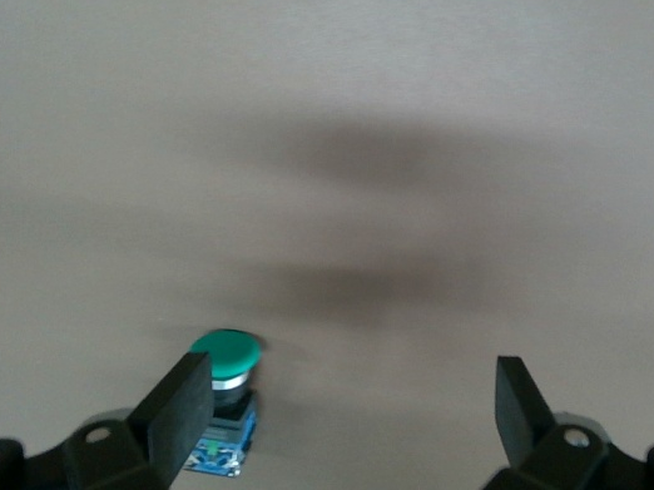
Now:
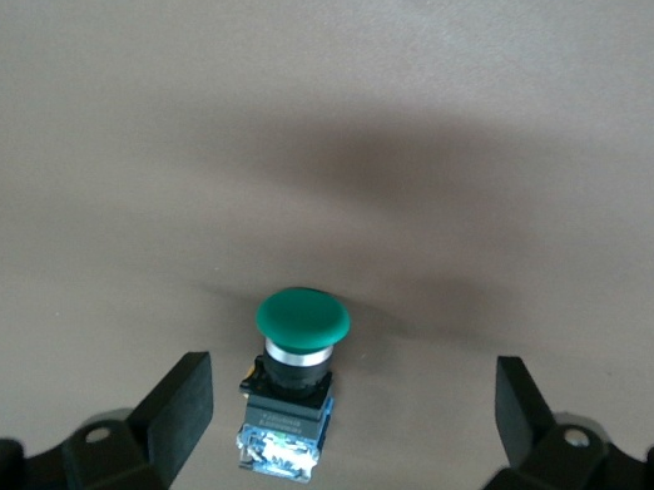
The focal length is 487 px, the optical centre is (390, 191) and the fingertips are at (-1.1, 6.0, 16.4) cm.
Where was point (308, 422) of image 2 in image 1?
[232, 431]
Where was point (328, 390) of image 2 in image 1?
[249, 405]
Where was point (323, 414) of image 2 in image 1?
[246, 424]
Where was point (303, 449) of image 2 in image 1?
[230, 452]
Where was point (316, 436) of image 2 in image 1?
[239, 441]
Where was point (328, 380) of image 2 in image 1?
[248, 397]
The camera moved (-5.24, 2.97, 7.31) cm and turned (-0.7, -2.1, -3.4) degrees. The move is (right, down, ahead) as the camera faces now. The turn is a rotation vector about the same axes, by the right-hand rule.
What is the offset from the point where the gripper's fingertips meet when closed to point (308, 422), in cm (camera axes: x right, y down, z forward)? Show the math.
Match in image 1: (232, 431)
Lens distortion: small
Without the rotation = (232, 431) rotated by (0.7, 2.1, 3.4) degrees = (239, 412)
Parallax in x = 239 - 308 = -69 px
Pixels from centre = 239 - 390 = -151 px
Depth = (focal length * move right - pixels from centre * move ahead) / parallax = (487 * (-5.24) - (-151) * 7.31) / (-69) = (-2551.88 - (-1103.81)) / (-69) = -1448.07 / (-69) = 21.0 cm
Right of the camera = (x - centre x) * depth / focal length = (308 - 390) * 21.0 / 487 = -3.5 cm
Down from the camera = (y - centre y) * depth / focal length = (422 - 191) * 21.0 / 487 = 10.0 cm
Offset = (right, down, depth) - fingertips = (-3.5, 10.0, 21.0) - (-1.1, 6.0, 16.4) = (-2.4, 4.0, 4.6) cm
Between the fingers? no
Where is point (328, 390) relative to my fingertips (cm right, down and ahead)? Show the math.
Match in image 1: (249, 405)
Lens distortion: small
Without the rotation = (249, 405) rotated by (0.7, 2.1, 3.4) degrees = (257, 388)
Parallax in x = 257 - 328 = -71 px
Pixels from centre = 257 - 390 = -133 px
Depth = (focal length * move right - pixels from centre * move ahead) / parallax = (487 * (-5.24) - (-133) * 7.31) / (-71) = (-2551.88 - (-972.23)) / (-71) = -1579.65 / (-71) = 22.2 cm
Right of the camera = (x - centre x) * depth / focal length = (328 - 390) * 22.2 / 487 = -2.8 cm
Down from the camera = (y - centre y) * depth / focal length = (390 - 191) * 22.2 / 487 = 9.1 cm
Offset = (right, down, depth) - fingertips = (-2.8, 9.1, 22.2) - (-1.1, 6.0, 16.4) = (-1.7, 3.1, 5.8) cm
Between the fingers? no
